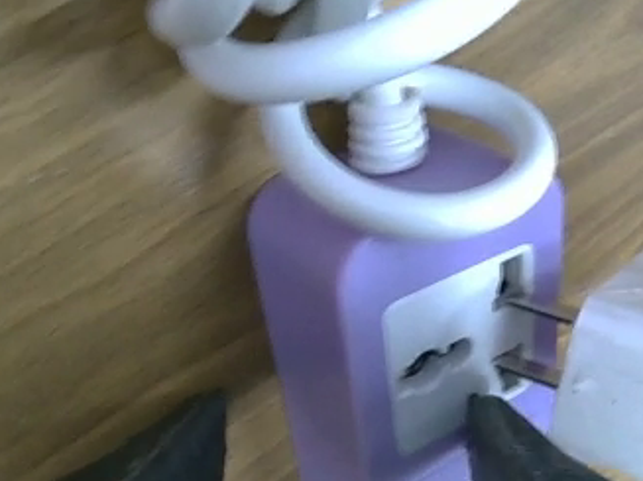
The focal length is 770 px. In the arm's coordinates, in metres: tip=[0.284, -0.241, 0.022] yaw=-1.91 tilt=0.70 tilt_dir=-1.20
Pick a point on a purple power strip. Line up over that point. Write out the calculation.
Purple power strip: at (329, 411)
Going straight down, the gripper lands at: (343, 406)
Gap right in the image ~ -0.005 m
Gap up in the image ~ 0.003 m
Image right, in the arm's axes = (cos(yaw), sin(yaw)) = (cos(-1.91), sin(-1.91)) = (-0.333, -0.943)
Image up, in the arm's axes = (-sin(yaw), cos(yaw)) = (0.943, -0.333)
Move = gap right * image right + gap up * image up = -0.005 * (-0.333, -0.943) + 0.003 * (0.943, -0.333) = (0.004, 0.004) m
Goal = tip + move = (0.284, -0.241) + (0.004, 0.004) = (0.288, -0.237) m
Distance to move = sqrt(0.004**2 + 0.004**2) = 0.006 m
Lined up before the move (within 0.02 m)? 0.006 < 0.02, so yes
